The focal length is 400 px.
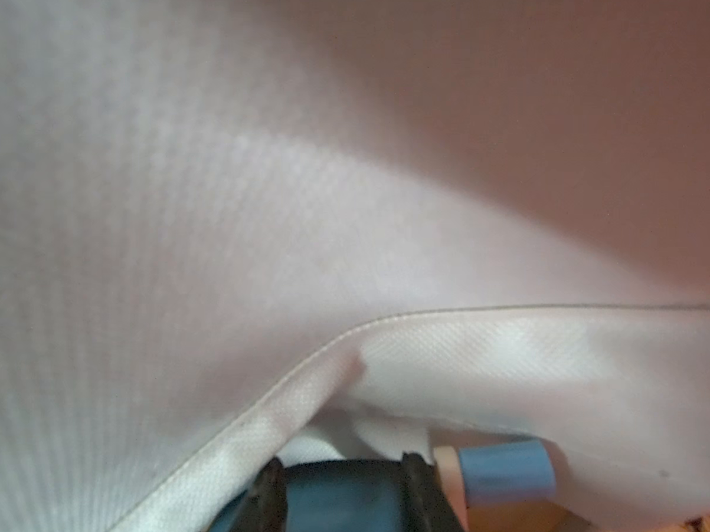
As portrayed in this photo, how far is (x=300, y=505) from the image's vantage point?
8.9 cm

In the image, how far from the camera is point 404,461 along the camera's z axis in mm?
91

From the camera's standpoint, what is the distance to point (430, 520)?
0.074 m

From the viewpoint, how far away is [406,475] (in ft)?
0.288

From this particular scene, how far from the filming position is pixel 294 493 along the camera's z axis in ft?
0.298
